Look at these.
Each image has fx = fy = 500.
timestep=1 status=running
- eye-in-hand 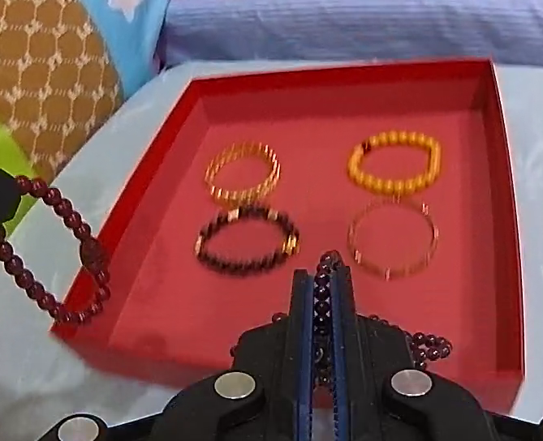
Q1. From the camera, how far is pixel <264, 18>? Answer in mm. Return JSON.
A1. {"value_mm": 507}

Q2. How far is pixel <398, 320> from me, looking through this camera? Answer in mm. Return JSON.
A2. {"value_mm": 264}

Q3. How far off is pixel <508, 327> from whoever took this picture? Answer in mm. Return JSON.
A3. {"value_mm": 219}

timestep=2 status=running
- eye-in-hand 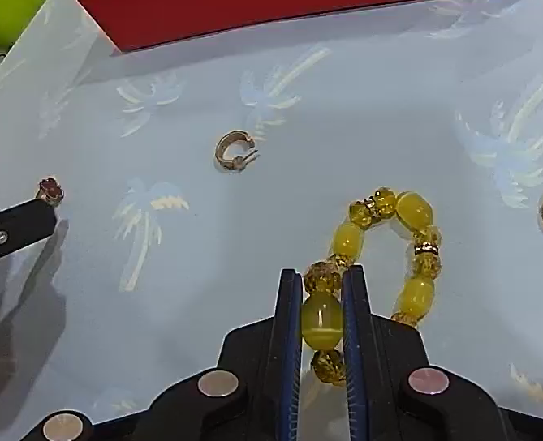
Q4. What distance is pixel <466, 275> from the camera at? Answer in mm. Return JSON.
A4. {"value_mm": 151}

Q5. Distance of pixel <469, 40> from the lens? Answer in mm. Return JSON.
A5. {"value_mm": 191}

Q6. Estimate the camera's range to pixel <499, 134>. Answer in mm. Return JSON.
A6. {"value_mm": 167}

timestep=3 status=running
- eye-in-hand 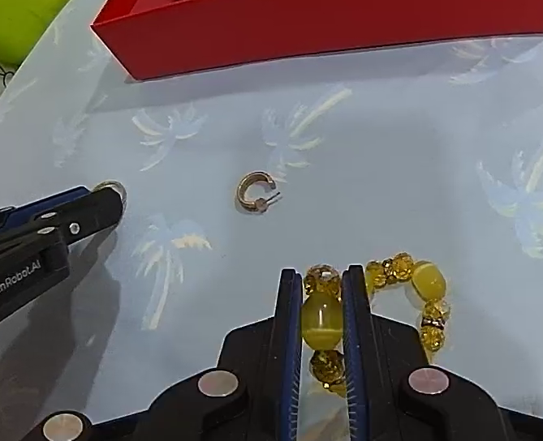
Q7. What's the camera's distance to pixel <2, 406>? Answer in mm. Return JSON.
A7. {"value_mm": 220}

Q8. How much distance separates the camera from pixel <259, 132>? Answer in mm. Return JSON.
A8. {"value_mm": 237}

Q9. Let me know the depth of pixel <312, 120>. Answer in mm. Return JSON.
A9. {"value_mm": 227}

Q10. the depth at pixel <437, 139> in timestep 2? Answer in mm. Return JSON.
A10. {"value_mm": 177}

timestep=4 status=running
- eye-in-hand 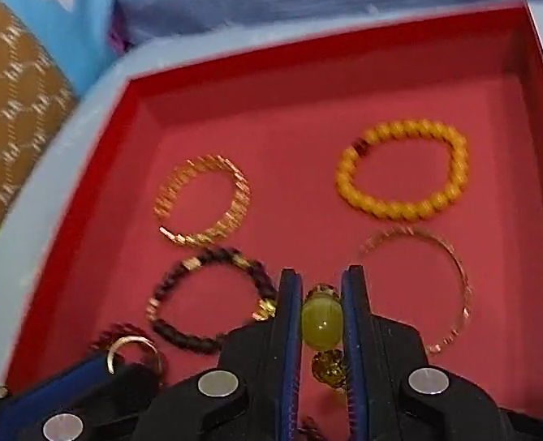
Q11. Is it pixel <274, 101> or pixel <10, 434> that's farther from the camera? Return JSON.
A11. {"value": "pixel <274, 101>"}

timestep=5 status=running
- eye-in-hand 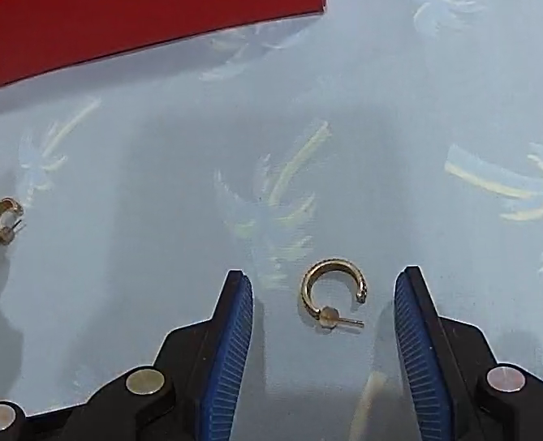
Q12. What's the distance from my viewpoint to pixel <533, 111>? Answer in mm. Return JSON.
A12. {"value_mm": 140}

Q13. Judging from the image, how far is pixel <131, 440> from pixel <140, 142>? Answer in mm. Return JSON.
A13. {"value_mm": 131}

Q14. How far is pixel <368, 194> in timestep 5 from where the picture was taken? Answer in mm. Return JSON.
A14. {"value_mm": 145}

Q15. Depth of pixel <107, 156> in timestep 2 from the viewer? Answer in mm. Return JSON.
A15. {"value_mm": 251}

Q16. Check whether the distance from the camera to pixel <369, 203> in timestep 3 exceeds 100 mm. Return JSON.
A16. {"value": true}

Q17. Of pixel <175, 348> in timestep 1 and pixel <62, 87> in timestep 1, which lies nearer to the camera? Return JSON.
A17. {"value": "pixel <175, 348> in timestep 1"}

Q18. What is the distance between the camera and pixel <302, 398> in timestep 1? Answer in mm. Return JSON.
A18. {"value_mm": 80}

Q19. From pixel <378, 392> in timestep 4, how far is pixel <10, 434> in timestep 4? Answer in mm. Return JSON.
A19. {"value_mm": 128}

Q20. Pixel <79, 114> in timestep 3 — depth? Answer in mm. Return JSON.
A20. {"value_mm": 307}

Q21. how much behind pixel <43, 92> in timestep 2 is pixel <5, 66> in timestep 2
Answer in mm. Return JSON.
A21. {"value_mm": 52}

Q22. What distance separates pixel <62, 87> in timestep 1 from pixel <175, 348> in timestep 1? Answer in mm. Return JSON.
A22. {"value_mm": 290}

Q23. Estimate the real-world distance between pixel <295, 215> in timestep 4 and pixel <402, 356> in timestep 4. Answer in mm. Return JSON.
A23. {"value_mm": 167}

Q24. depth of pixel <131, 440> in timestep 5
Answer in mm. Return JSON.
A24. {"value_mm": 70}

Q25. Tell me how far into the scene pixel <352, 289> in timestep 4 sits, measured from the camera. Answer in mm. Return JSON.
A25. {"value_mm": 109}

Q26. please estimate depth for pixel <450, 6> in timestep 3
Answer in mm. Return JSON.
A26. {"value_mm": 196}

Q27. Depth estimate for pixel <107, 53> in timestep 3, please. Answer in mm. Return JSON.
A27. {"value_mm": 331}

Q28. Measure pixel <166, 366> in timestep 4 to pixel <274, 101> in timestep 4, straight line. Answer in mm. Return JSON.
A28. {"value_mm": 162}

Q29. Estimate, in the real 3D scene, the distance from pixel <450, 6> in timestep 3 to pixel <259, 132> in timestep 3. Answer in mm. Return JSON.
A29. {"value_mm": 106}

